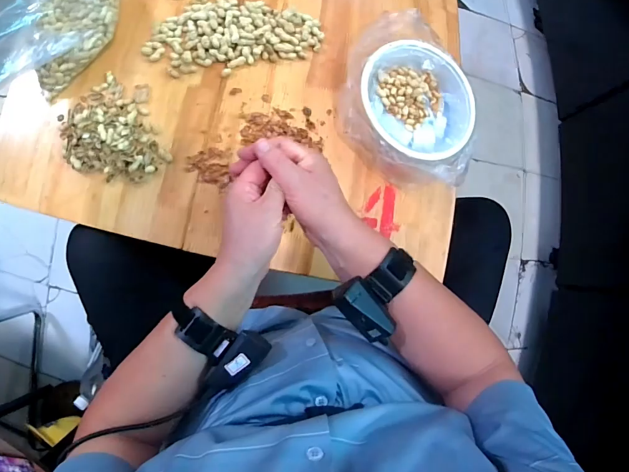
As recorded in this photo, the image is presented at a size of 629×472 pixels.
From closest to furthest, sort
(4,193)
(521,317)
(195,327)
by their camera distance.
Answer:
(195,327) → (4,193) → (521,317)

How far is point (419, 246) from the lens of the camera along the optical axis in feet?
1.876

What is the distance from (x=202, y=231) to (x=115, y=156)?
17.0cm

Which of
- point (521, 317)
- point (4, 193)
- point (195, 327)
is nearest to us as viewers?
point (195, 327)

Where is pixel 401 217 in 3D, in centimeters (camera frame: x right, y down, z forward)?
(13.2, -2.6, 57.0)

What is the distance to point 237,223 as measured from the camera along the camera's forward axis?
1.237 ft

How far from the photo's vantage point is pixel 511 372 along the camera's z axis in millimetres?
350

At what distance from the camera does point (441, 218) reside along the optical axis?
1.908 ft

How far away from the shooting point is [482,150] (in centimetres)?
125.3

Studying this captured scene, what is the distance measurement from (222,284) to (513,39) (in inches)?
63.66

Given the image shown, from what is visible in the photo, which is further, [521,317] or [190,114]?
[521,317]

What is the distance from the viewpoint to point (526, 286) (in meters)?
1.216

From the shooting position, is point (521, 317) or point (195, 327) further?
point (521, 317)

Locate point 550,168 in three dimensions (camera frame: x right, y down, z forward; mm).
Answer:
(951, -229, 1294)

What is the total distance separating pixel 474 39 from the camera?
1308mm

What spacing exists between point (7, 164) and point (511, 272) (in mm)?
1435

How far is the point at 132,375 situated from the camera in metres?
0.335

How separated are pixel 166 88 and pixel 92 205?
21.5 cm

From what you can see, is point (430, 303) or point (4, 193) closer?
point (430, 303)

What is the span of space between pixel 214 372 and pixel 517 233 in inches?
47.38

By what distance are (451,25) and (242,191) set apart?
0.524 metres

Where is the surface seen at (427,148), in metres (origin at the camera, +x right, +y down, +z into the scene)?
(0.168, -0.122, 0.535)

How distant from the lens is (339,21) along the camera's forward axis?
1.875ft
